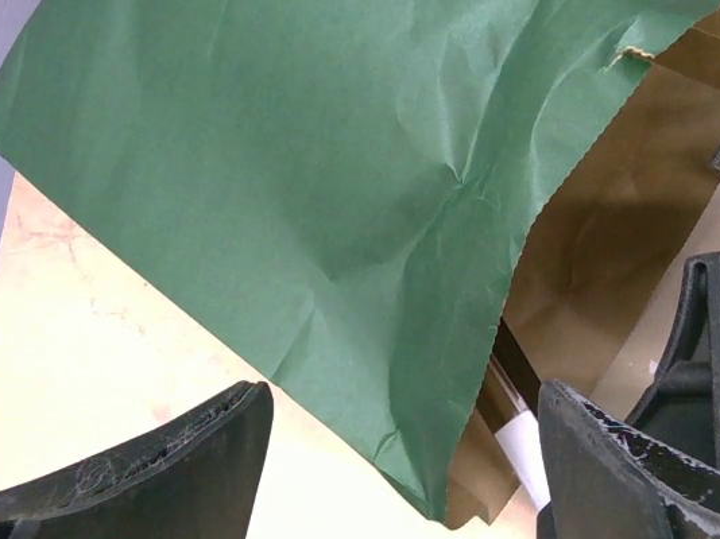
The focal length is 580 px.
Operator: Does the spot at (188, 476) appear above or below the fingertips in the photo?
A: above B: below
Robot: B
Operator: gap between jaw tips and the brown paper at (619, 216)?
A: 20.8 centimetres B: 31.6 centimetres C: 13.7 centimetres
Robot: A
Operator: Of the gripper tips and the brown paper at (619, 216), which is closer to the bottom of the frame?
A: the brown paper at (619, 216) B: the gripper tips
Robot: B
